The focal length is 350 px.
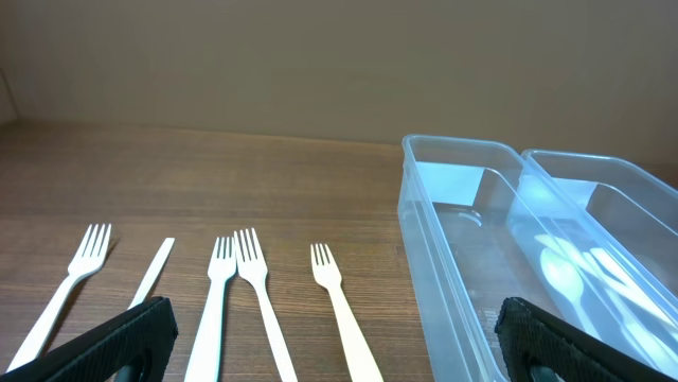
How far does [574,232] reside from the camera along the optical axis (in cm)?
31.0

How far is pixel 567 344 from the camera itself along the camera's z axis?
0.223ft

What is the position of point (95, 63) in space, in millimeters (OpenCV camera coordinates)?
(-395, -208, 551)

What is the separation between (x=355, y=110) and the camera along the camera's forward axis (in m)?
0.598

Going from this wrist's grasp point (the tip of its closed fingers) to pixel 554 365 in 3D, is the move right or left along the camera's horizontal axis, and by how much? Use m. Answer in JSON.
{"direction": "right", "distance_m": 0.046}

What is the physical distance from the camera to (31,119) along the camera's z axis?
1.943 feet

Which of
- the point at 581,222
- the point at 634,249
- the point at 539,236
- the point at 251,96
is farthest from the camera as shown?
the point at 251,96

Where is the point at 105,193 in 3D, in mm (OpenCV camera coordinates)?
(-293, 2, 426)

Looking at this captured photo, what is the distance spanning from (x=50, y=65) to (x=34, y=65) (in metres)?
0.025

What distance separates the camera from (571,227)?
315mm

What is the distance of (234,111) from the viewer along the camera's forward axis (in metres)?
0.596

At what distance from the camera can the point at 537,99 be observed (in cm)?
58.7

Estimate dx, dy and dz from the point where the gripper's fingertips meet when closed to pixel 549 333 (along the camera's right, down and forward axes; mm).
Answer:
(46, -3, -22)

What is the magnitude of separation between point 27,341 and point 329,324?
0.750 feet

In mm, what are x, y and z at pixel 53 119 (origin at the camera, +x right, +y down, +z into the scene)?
(-504, -128, 599)

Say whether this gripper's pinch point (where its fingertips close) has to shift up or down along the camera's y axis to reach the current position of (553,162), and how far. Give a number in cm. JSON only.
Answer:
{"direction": "up", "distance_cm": 6.8}

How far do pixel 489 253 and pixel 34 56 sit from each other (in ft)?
2.409

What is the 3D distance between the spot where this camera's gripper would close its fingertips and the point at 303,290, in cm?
23.9

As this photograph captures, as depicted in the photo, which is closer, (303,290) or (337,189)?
(303,290)

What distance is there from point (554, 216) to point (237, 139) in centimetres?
47.7

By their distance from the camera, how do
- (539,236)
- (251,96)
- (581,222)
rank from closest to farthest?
(581,222), (539,236), (251,96)

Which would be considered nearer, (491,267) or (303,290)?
(303,290)

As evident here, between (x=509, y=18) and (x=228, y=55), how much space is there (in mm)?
439

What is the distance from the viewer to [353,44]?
1.767ft

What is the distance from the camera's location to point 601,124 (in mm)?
613

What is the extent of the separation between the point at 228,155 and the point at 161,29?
0.218 metres

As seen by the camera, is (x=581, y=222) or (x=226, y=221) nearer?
(x=581, y=222)
